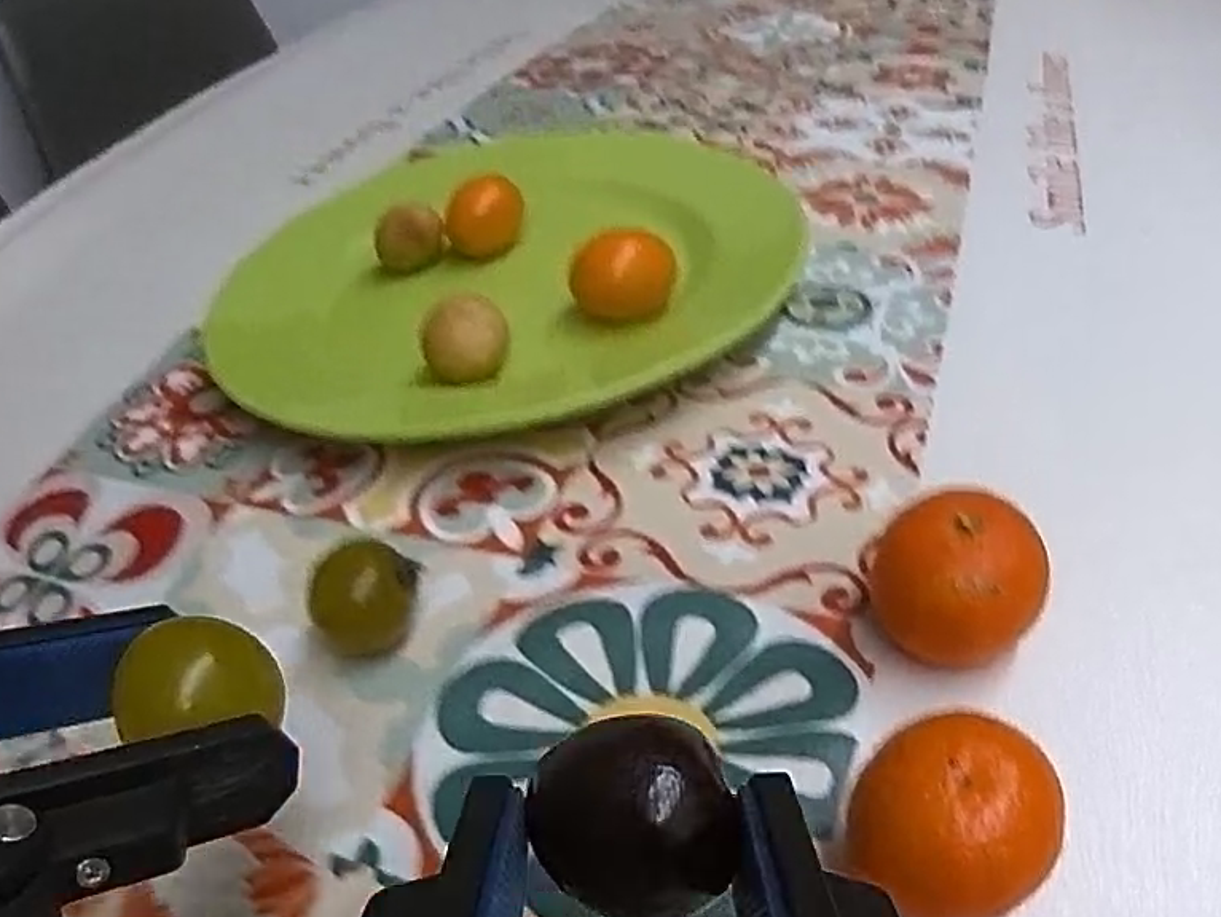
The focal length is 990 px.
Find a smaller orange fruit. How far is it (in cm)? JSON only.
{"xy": [627, 270], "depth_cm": 30.1}
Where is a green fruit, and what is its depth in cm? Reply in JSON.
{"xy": [184, 673], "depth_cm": 14.0}
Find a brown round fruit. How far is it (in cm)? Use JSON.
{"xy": [467, 327], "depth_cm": 28.7}
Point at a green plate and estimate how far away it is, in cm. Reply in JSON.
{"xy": [308, 327], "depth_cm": 33.6}
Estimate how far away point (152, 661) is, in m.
0.141
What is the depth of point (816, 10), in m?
0.625
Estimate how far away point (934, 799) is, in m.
0.154
